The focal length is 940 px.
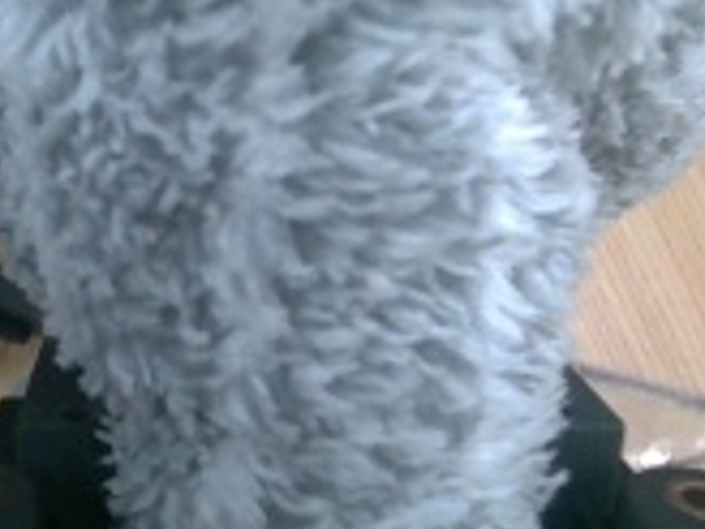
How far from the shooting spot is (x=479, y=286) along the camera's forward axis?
2.65 inches

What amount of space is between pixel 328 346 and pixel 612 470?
0.093 feet

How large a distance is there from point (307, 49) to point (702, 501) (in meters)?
0.05

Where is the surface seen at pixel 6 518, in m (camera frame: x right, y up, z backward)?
(-0.025, -0.019, -0.065)

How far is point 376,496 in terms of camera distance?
0.07 m

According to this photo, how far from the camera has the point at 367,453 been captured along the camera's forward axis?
68mm

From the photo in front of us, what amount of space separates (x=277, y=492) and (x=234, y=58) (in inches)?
1.23

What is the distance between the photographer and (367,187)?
6.4 centimetres

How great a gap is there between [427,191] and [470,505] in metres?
0.02

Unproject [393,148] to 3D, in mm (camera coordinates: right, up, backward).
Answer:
(2, 8, -64)

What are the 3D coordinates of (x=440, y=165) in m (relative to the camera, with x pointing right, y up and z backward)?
(0.006, 0.007, -0.064)

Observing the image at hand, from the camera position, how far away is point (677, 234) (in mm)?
291

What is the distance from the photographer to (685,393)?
276 mm

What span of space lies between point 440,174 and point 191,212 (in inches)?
0.67

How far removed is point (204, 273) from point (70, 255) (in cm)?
1.0

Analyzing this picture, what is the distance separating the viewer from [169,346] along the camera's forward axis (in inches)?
2.64

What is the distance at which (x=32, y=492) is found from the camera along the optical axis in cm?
6.9

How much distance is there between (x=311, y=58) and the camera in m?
0.06
